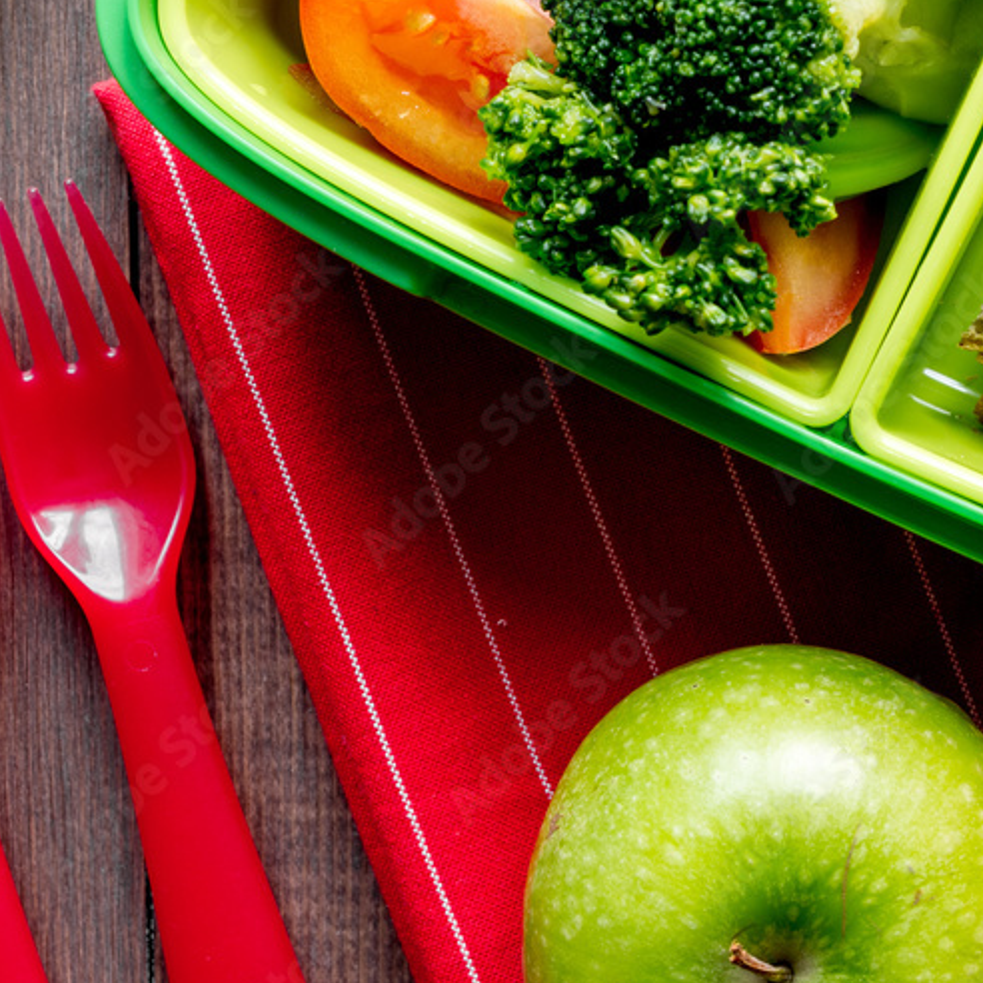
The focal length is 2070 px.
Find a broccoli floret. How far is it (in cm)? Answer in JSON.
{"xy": [708, 234], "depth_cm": 25.9}
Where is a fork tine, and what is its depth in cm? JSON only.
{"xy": [110, 278], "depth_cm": 30.5}
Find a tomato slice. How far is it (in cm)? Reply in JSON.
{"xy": [412, 38], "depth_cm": 27.5}
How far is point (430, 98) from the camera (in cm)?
27.8
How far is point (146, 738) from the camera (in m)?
0.307
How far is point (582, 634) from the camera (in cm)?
30.7
